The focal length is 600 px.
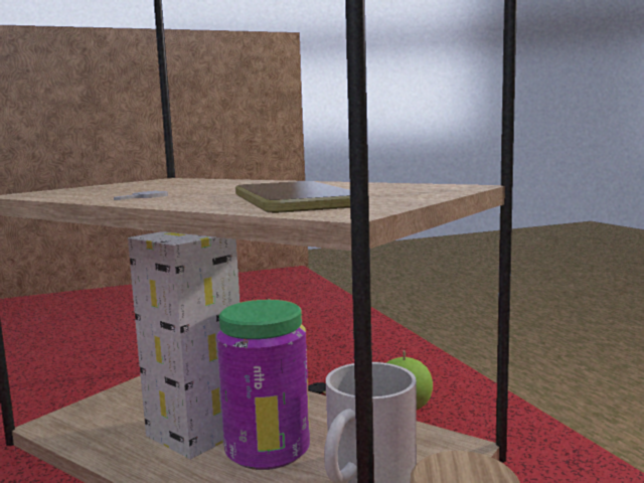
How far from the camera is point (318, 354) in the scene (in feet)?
2.679

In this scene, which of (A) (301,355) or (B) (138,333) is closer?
(A) (301,355)

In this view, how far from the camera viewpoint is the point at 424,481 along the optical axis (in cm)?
30.8

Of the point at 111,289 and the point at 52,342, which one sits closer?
the point at 52,342

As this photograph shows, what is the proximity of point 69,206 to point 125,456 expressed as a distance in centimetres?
23.3

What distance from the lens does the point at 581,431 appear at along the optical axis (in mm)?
1968

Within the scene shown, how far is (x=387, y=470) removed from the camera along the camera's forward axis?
46.9 centimetres

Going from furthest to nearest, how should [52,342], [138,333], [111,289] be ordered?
[111,289], [52,342], [138,333]

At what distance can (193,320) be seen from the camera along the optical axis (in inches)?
20.46

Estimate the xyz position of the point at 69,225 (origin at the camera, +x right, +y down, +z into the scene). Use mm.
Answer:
(-503, -31, 1195)

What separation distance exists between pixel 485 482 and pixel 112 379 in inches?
22.44

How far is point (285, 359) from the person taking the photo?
49.5 cm

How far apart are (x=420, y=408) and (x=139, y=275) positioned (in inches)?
12.52

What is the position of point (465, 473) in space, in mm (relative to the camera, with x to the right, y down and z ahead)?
(75, 122, 314)

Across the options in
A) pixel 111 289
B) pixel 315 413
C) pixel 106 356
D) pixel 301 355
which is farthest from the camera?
pixel 111 289

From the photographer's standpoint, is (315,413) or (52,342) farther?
(52,342)

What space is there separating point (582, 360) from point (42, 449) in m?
2.441

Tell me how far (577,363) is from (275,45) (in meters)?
1.952

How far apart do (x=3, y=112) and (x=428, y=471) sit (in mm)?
1102

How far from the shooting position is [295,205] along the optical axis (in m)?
0.370

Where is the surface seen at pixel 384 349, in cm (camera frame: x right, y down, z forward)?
(8.7, 14.9, 82.7)

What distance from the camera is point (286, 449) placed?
19.96 inches

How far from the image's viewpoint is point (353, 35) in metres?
0.294
